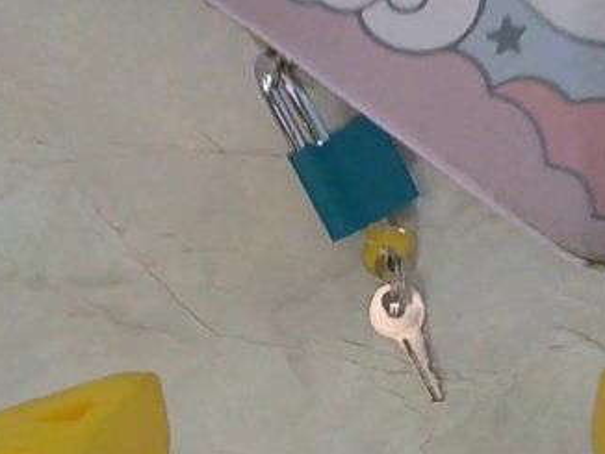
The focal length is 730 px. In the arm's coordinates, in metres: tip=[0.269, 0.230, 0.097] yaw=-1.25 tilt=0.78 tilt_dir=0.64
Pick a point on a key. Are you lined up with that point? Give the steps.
Key: at (398, 299)
Where the gripper would land if lowered straight down: (488, 375)
Error right in the picture ≈ -0.021 m
Error up in the picture ≈ 0.019 m
Picture right, in the arm's axes = (cos(yaw), sin(yaw)) = (cos(-1.25), sin(-1.25)) = (0.315, -0.949)
Picture up, in the arm's axes = (-sin(yaw), cos(yaw)) = (0.949, 0.315)
Move = error right × picture right + error up × picture up = -0.021 × (0.315, -0.949) + 0.019 × (0.949, 0.315) = (0.011, 0.026) m
New position = tip + move = (0.269, 0.230) + (0.011, 0.026) = (0.280, 0.256) m
Length of the move = √(0.011² + 0.026²) = 0.028 m
Lined up (within 0.02 m)? 0.028 ≥ 0.02, so no
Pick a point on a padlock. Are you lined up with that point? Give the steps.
Padlock: at (351, 169)
Where the gripper would land if lowered straight down: (488, 375)
Error right in the picture ≈ -0.028 m
Error up in the picture ≈ 0.049 m
Picture right, in the arm's axes = (cos(yaw), sin(yaw)) = (cos(-1.25), sin(-1.25)) = (0.315, -0.949)
Picture up, in the arm's axes = (-sin(yaw), cos(yaw)) = (0.949, 0.315)
Move = error right × picture right + error up × picture up = -0.028 × (0.315, -0.949) + 0.049 × (0.949, 0.315) = (0.038, 0.042) m
New position = tip + move = (0.269, 0.230) + (0.038, 0.042) = (0.307, 0.272) m
Length of the move = √(0.038² + 0.042²) = 0.057 m
Lined up (within 0.02 m)? 0.057 ≥ 0.02, so no
